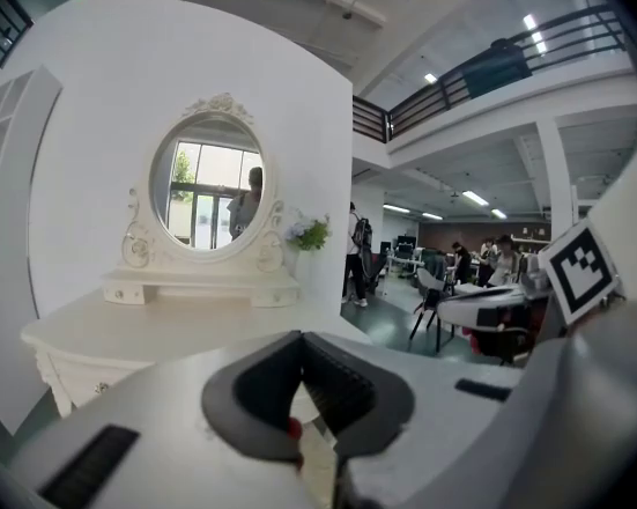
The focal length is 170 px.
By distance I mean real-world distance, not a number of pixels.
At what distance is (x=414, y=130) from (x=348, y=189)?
247.5 centimetres

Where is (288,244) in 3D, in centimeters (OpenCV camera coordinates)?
(-12.7, -4.1, 72.7)

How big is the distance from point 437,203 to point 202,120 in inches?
231.59

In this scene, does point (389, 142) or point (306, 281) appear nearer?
point (306, 281)

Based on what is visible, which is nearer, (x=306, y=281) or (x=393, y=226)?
(x=306, y=281)

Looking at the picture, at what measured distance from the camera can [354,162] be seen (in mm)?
2789

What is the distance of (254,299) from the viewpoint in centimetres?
59.0

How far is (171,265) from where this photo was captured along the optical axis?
52.9 cm

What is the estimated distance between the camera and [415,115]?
229.4cm

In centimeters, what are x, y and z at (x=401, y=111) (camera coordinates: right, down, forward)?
(162.8, -264.8, 254.7)

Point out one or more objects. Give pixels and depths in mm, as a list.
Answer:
- table (155, 330): 329 mm

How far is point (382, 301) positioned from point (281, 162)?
3.197 metres

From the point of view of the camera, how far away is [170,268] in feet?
1.733

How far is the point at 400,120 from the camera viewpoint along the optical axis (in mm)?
2618

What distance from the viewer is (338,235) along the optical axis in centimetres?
84.7

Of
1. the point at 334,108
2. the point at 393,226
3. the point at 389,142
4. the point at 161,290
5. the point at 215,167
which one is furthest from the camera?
the point at 393,226

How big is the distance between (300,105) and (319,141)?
20.7 cm

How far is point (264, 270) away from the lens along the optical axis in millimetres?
692
